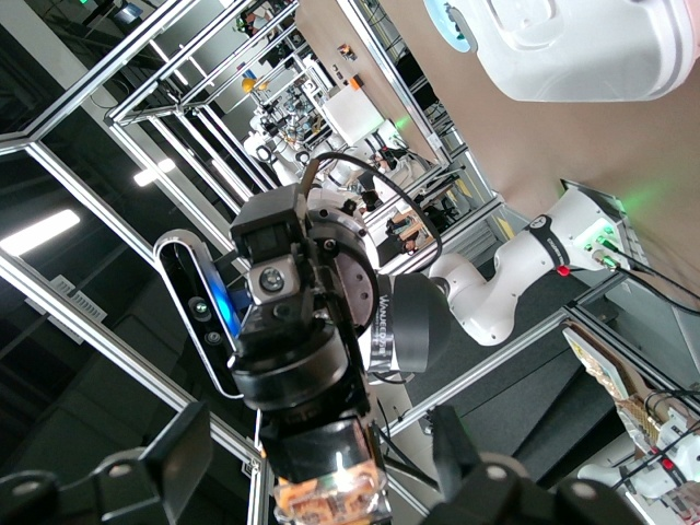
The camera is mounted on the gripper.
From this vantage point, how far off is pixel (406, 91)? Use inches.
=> 81.4 inches.
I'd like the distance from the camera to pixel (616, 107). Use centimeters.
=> 65.5 centimeters.
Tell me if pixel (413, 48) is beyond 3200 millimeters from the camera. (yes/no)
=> No.
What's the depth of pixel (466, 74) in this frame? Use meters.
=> 1.108 meters.
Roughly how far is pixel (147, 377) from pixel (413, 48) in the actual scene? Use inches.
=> 49.8 inches.
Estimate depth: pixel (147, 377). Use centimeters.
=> 110.9 centimeters.
